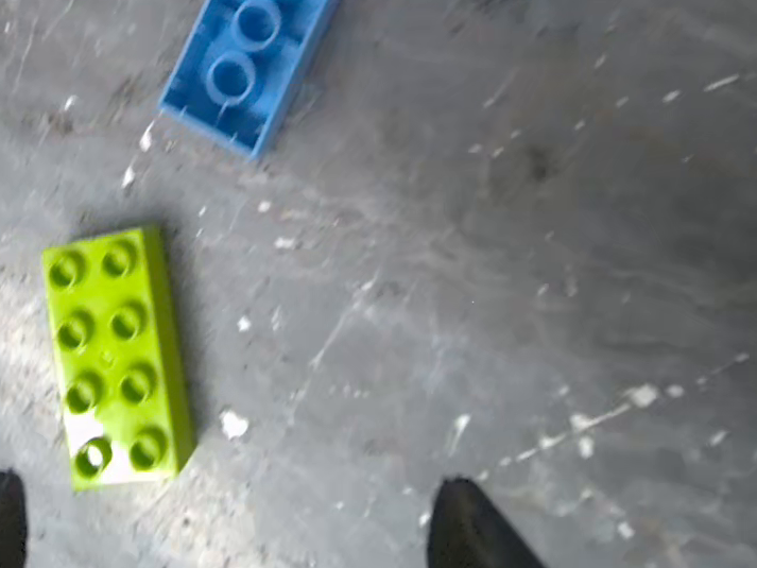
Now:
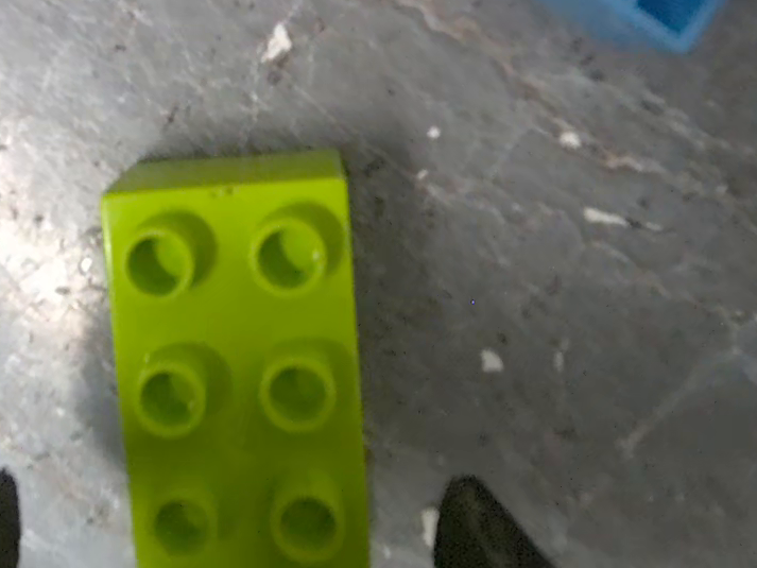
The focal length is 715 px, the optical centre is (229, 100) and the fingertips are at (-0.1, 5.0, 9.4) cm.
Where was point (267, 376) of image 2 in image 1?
[110, 319]
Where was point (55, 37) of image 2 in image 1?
[28, 187]
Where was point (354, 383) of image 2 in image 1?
[151, 321]
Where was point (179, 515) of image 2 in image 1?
[77, 393]
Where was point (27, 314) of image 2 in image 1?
[20, 327]
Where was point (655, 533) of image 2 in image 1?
[338, 410]
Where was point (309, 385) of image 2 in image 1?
[129, 321]
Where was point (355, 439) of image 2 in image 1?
[153, 346]
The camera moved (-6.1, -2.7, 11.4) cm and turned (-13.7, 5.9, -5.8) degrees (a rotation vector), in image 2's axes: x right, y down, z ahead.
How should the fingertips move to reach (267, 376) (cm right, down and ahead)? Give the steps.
In image 1: (110, 319)
Lens distortion: small
Without the rotation = (110, 319) rotated by (13.7, -5.9, 5.8) degrees = (26, 128)
Parallax in y = 128 - 376 = -248 px
Pixels from centre = 128 - 100 = 28 px
Depth = (focal length × move down - pixels from centre × move ahead) / parallax = (715 × (-2.7) - 28 × 11.4) / (-248) = (-1930.5 - 319.2) / (-248) = -2249.7 / (-248) = 9.1 cm
Right of the camera ≈ 0.5 cm
Down from the camera ≈ 3.3 cm
Offset = (right, down, depth) - fingertips = (0.5, 3.3, 9.1) - (-0.1, 5.0, 9.4) = (0.6, -1.7, -0.3) cm
Is that point where the fingertips would close? maybe
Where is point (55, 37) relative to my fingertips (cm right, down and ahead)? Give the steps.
In image 1: (28, 187)
Lens distortion: small
Without the rotation = (28, 187) rotated by (13.7, -5.9, 5.8) degrees = (-54, -10)
Parallax in x = -54 - 55 = -109 px
Pixels from centre = -54 - 229 = -283 px
Depth = (focal length × move right - pixels from centre × move ahead) / parallax = (715 × (-6.1) - (-283) × 11.4) / (-109) = (-4361.5 - (-3226.2)) / (-109) = -1135.3 / (-109) = 10.4 cm
Right of the camera = (x - centre x) × depth / focal length = (55 - 229) × 10.4 / 715 = -2.5 cm
Down from the camera = (y - centre y) × depth / focal length = (37 - 100) × 10.4 / 715 = -0.9 cm
Offset = (right, down, depth) - fingertips = (-2.5, -0.9, 10.4) - (-0.1, 5.0, 9.4) = (-2.4, -5.9, 1.0) cm
Is that point where the fingertips would close? no
